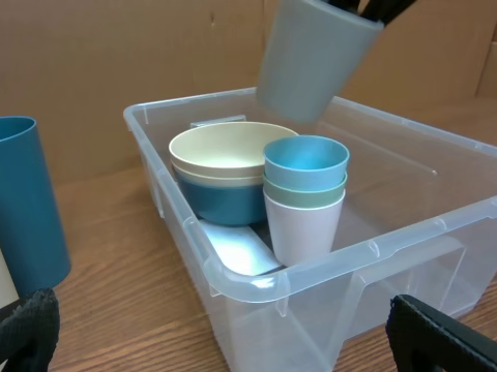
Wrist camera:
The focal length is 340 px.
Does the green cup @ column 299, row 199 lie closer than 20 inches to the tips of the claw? Yes
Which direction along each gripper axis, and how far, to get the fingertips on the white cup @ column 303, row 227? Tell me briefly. Go 2.8 inches right, 3.8 inches down and 7.4 inches forward.
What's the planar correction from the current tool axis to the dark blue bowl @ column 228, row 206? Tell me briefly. The gripper should go 0.1 inches right and 4.6 inches down.
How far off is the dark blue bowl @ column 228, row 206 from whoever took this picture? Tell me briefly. It's 15.1 inches away.
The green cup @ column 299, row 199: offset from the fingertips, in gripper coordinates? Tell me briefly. Shift 2.5 inches right, 2.6 inches down and 7.3 inches forward.
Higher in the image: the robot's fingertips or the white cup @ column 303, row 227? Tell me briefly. In the image, the white cup @ column 303, row 227 appears higher than the robot's fingertips.
